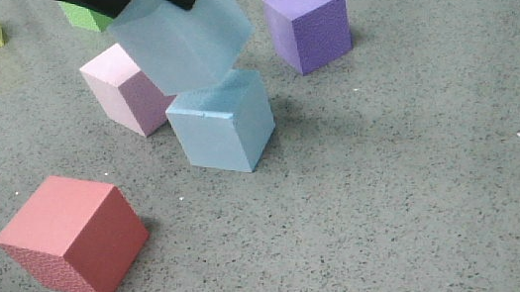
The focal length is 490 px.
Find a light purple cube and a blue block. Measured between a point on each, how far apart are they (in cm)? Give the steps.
Light purple cube: pixel (306, 12), depth ≈ 44.8 cm
Blue block: pixel (222, 125), depth ≈ 37.4 cm
Offset across the image ≈ 13.2 cm
Depth offset = 44.8 - 37.4 = 7.4 cm
Total distance = sqrt(offset across the image^2 + depth offset^2) = sqrt(13.2^2 + 7.4^2) = 15.1 cm
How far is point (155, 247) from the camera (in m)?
0.38
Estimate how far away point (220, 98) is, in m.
0.38
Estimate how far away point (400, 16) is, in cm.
52.4
